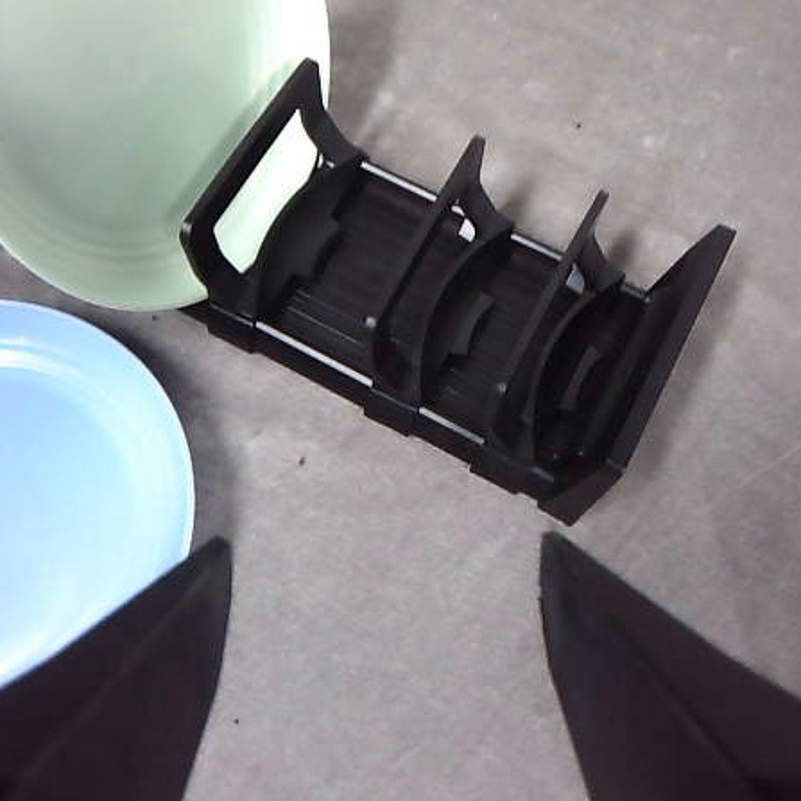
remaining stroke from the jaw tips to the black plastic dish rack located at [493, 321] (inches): 9.3
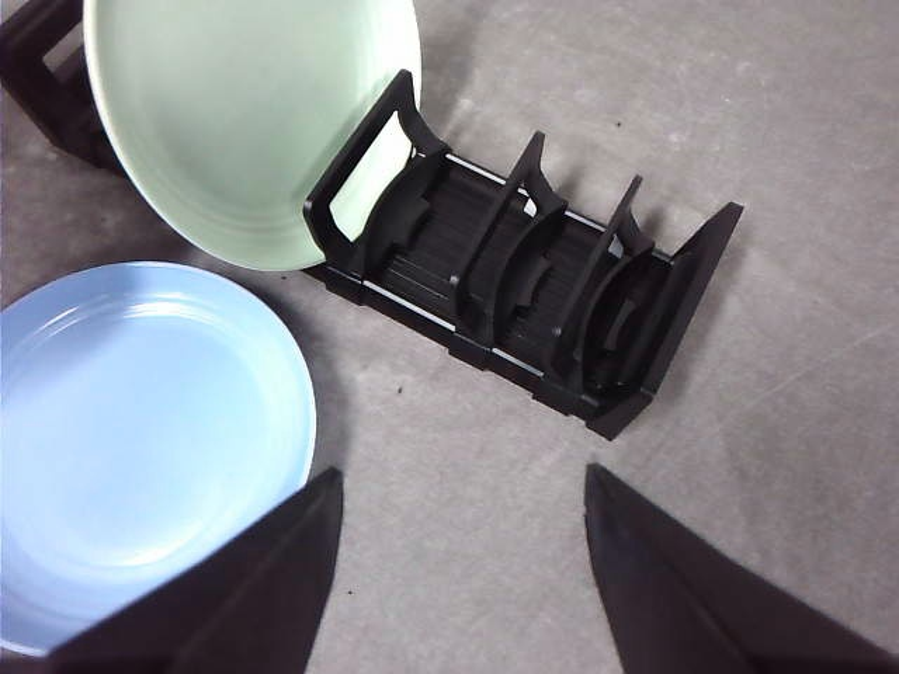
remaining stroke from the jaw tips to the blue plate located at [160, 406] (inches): 7.8
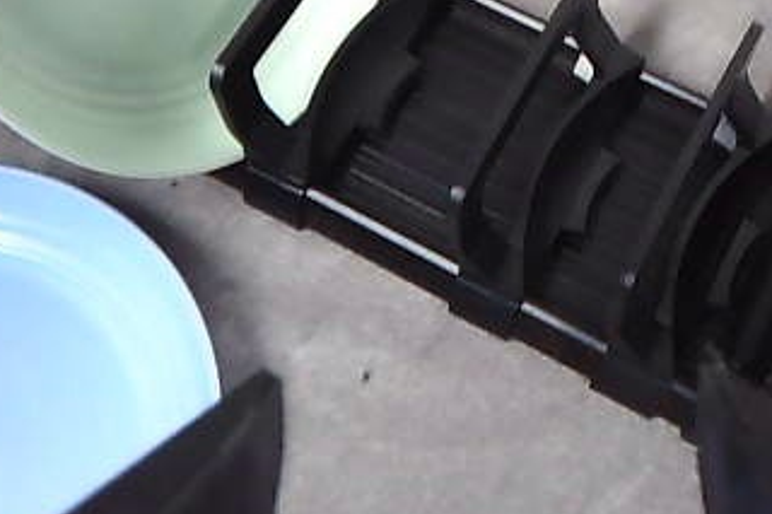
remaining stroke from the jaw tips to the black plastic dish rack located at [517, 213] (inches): 8.2
